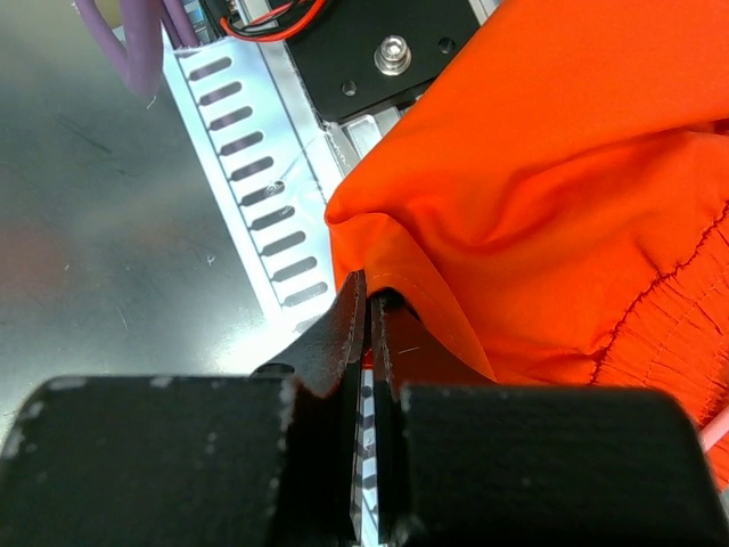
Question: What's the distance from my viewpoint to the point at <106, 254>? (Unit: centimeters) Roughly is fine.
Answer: 20 centimeters

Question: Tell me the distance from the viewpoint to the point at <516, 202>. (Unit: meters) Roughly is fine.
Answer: 0.18 meters

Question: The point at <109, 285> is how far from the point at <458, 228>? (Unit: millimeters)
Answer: 150 millimeters

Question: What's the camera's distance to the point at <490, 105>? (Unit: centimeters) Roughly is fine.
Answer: 17 centimeters

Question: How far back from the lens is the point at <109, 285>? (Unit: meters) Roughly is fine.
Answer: 0.19 meters

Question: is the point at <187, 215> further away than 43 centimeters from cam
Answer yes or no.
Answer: no

